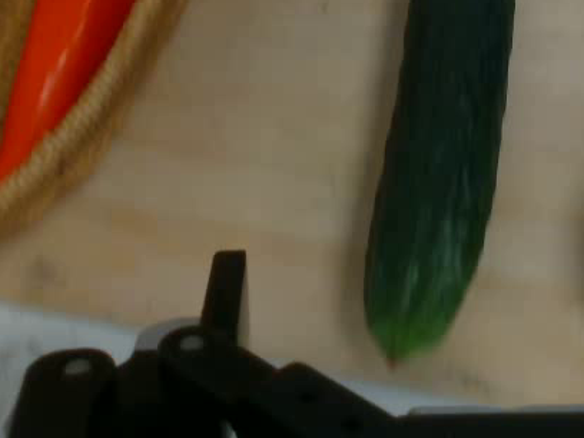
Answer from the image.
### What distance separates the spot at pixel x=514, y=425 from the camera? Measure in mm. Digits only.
119

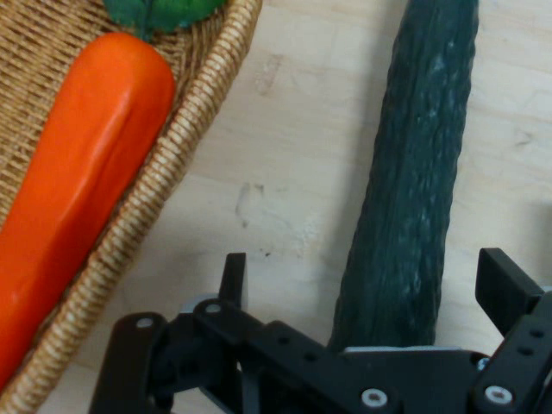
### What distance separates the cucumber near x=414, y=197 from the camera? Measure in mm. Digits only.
199

